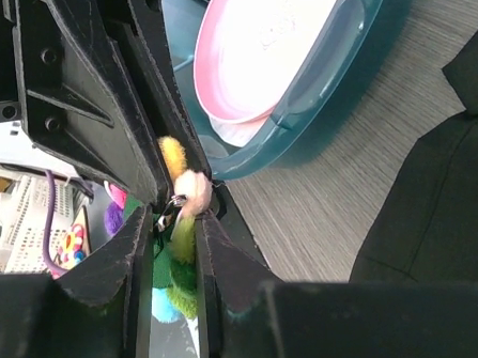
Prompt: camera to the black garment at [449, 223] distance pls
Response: Roughly 0.243 m.

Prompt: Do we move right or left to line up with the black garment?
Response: Right.

